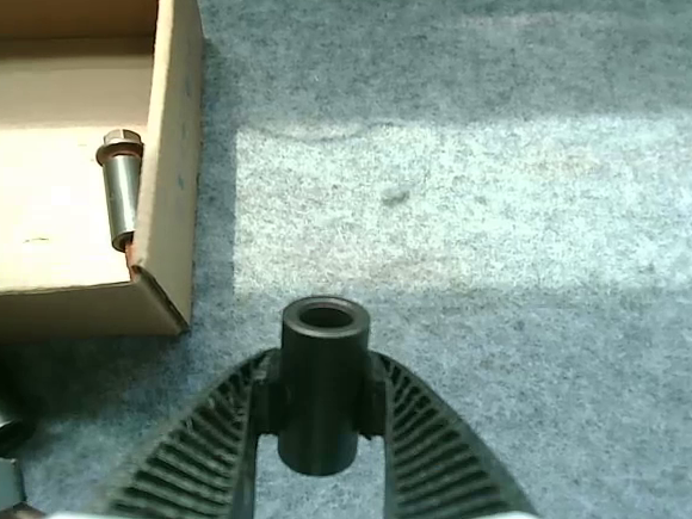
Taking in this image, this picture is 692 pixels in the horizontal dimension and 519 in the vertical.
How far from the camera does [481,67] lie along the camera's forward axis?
0.26 meters

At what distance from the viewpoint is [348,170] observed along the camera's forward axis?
230 millimetres

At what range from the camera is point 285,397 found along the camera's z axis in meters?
0.11

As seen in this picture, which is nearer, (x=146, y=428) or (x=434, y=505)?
(x=434, y=505)

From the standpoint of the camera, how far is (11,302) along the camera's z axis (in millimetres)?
157

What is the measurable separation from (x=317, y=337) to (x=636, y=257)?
0.17m

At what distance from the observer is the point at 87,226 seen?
21.4cm

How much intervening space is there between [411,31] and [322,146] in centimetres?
8.2

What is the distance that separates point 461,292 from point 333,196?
6.6cm

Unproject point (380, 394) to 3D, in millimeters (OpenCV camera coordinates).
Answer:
(7, 27, 109)

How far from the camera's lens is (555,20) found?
0.27 m

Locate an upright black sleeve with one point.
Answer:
(327,327)

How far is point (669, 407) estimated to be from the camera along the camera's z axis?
0.616 feet

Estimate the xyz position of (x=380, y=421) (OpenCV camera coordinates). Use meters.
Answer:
(0.007, 0.033, 0.109)

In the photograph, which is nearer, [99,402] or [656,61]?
[99,402]

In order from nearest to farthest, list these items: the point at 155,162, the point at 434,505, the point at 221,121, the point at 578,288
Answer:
the point at 434,505 < the point at 155,162 < the point at 578,288 < the point at 221,121

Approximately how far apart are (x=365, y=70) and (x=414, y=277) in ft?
0.35

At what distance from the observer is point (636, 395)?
7.46 inches
